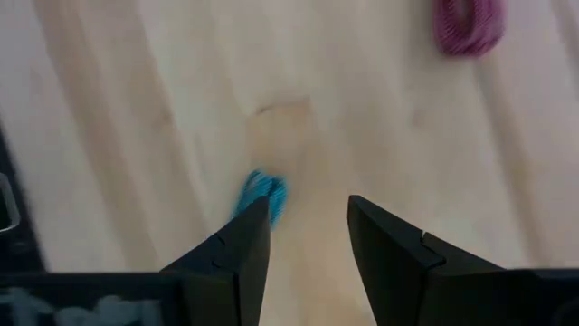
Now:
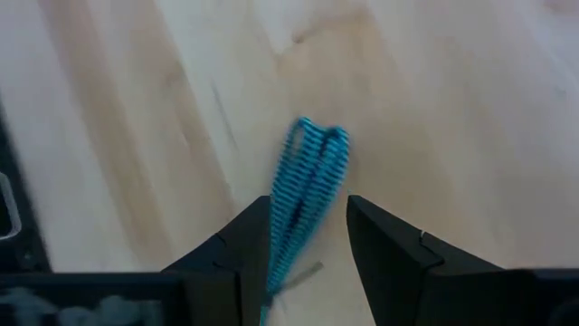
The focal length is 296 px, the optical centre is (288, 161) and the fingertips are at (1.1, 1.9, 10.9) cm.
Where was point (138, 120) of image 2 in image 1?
[131, 148]
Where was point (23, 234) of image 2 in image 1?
[19, 226]
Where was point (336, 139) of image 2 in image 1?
[280, 187]
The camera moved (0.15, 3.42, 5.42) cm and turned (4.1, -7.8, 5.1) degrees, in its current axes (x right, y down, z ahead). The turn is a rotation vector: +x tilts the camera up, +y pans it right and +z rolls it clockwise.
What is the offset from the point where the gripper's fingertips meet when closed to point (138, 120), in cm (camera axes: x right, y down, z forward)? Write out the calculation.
Match in image 1: (131, 148)
Lens distortion: small
Without the rotation = (131, 148) rotated by (-4.1, 7.8, -5.1) degrees = (180, 181)
Shift in y = 181 - 120 = 61 px
Pixels from centre = 181 - 161 = 20 px
Depth = (focal length * move down - pixels from centre * move ahead) / shift = (296 * 3.42 - 20 * 5.42) / 61 = (1012.32 - 108.4) / 61 = 903.92 / 61 = 14.8 cm
Right of the camera = (x - centre x) * depth / focal length = (138 - 288) * 14.8 / 296 = -7.5 cm
Down from the camera = (y - centre y) * depth / focal length = (120 - 161) * 14.8 / 296 = -2.1 cm
From the fingertips = (right, down, depth) - fingertips = (-7.5, -2.1, 14.8) - (1.1, 1.9, 10.9) = (-8.6, -4.0, 3.9) cm
Would closing now pinch that exact spot? no
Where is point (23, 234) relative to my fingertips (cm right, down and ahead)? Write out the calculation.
Match in image 1: (19, 226)
Lens distortion: small
Without the rotation = (19, 226) rotated by (-4.1, 7.8, -5.1) degrees = (87, 261)
Shift in x = 87 - 23 = 64 px
Pixels from centre = 87 - 288 = -201 px
Depth = (focal length * move right - pixels from centre * move ahead) / shift = (296 * 0.15 - (-201) * 5.42) / 64 = (44.4 - (-1089.42)) / 64 = 1133.82 / 64 = 17.7 cm
Right of the camera ≈ -16.1 cm
Down from the camera ≈ 4.5 cm
From the fingertips = (right, down, depth) - fingertips = (-16.1, 4.5, 17.7) - (1.1, 1.9, 10.9) = (-17.2, 2.6, 6.8) cm
Would closing now pinch that exact spot? no
